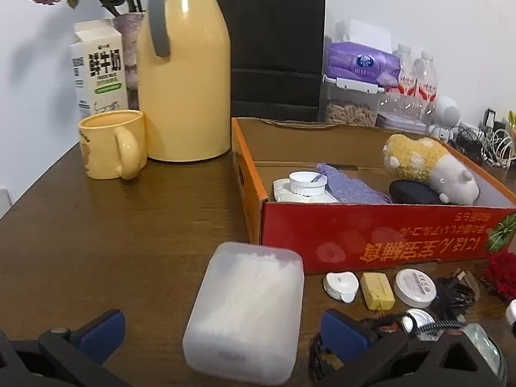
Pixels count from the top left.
Cutting a strip off one side of this photo to lose the yellow jug at (184, 72) but keep the white lidded pack at (283, 193), which side should I cut, left or right? left
Seen from the camera, does reaching the yellow jug at (184, 72) from its left put the hand between the plush toy at (427, 166) and the yellow jug at (184, 72)? no
If the two vertical halves of the frame changed places, would the part of the red box at (383, 236) be found to the left of the centre line? yes
